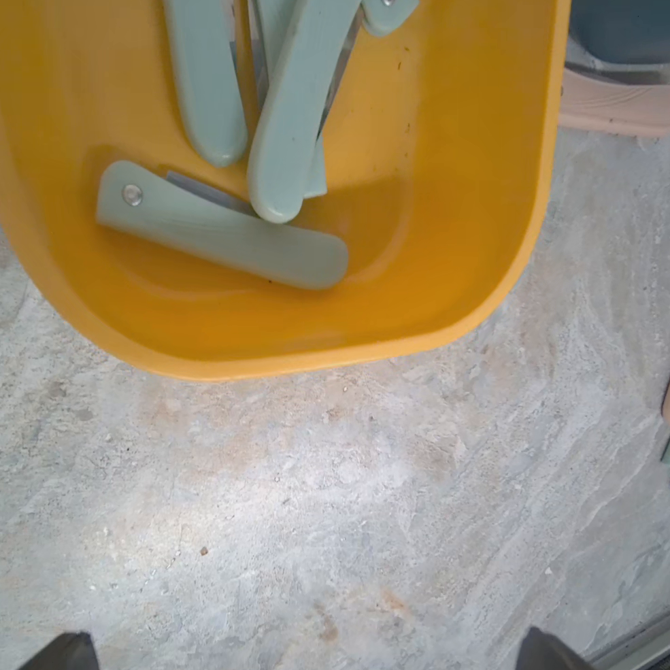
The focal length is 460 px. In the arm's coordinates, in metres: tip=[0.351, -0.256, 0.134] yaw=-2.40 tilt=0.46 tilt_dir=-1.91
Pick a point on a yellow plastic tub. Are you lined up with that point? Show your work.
Yellow plastic tub: at (442, 128)
Spot straight below the gripper: (203, 443)
Offset right in the image ≈ 0.097 m
Offset up in the image ≈ 0.120 m
Image right, in the arm's axes = (cos(yaw), sin(yaw)) = (cos(-2.40), sin(-2.40)) = (-0.737, -0.675)
Image up, in the arm's axes = (-sin(yaw), cos(yaw)) = (0.675, -0.737)
Move = offset right × image right + offset up × image up = 0.097 × (-0.737, -0.675) + 0.120 × (0.675, -0.737) = (0.010, -0.154) m
Target = tip + move = (0.351, -0.256) + (0.010, -0.154) = (0.361, -0.410) m
Length of the move = √(0.010² + (-0.154)²) = 0.154 m
Lined up (within 0.02 m)? 0.154 ≥ 0.02, so no
